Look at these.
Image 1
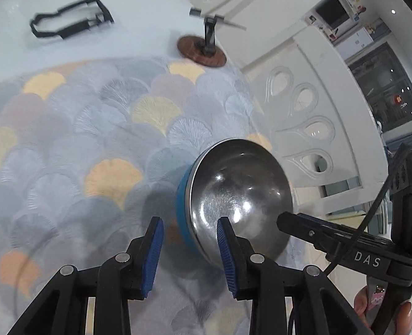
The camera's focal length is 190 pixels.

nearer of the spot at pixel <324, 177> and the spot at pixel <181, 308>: the spot at pixel <181, 308>
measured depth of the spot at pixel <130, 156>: 17.9 centimeters
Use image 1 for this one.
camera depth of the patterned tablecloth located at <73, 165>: 14.9 centimeters
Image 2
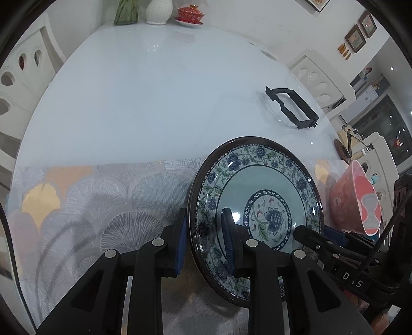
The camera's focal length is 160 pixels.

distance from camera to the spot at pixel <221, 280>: 10.1 centimeters
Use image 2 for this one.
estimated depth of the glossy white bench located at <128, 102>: 17.2 centimeters
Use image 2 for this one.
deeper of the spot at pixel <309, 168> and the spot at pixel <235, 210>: the spot at pixel <309, 168>
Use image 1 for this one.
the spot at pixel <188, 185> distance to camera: 13.0 centimeters
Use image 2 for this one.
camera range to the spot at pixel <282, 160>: 16.9 centimeters
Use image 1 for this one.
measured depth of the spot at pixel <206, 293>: 17.3 centimeters
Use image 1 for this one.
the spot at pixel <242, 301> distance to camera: 19.0 centimeters
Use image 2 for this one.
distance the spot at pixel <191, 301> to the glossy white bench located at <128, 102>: 22.5 centimeters
